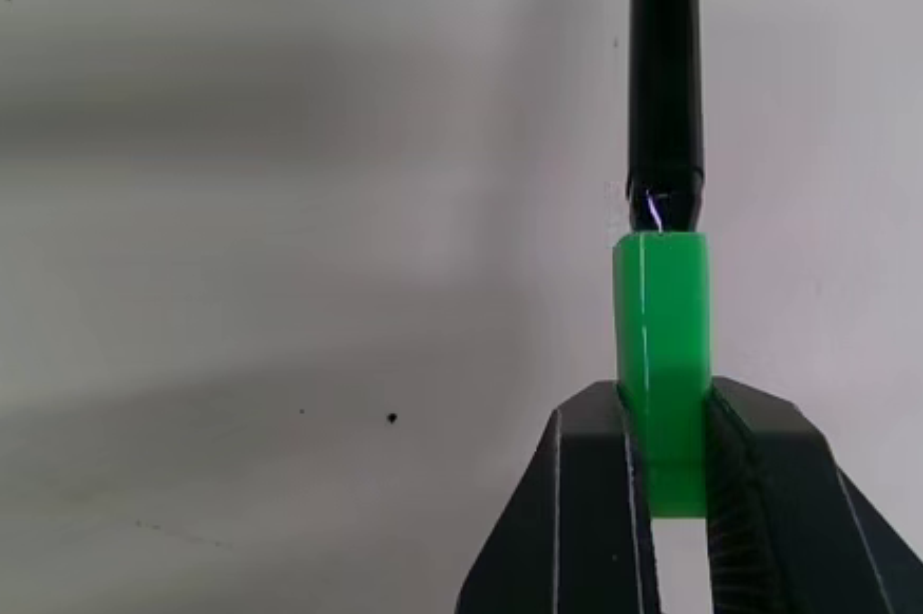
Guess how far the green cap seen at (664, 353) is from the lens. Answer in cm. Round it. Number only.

10

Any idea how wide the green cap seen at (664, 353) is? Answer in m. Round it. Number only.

0.01

